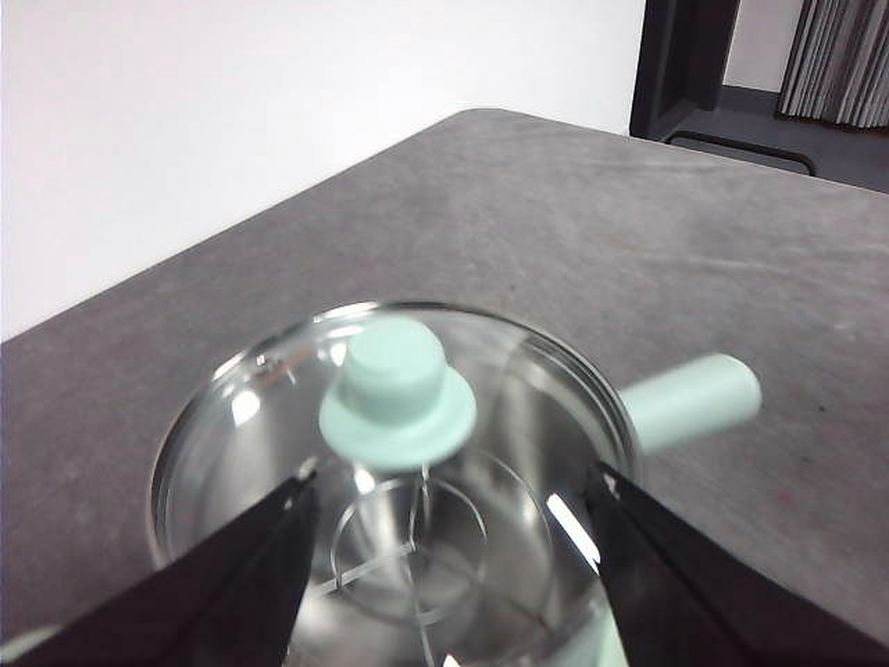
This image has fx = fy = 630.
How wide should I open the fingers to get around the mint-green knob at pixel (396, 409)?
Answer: Approx. 43mm.
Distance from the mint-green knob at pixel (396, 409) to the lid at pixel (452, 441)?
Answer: Approx. 20mm.
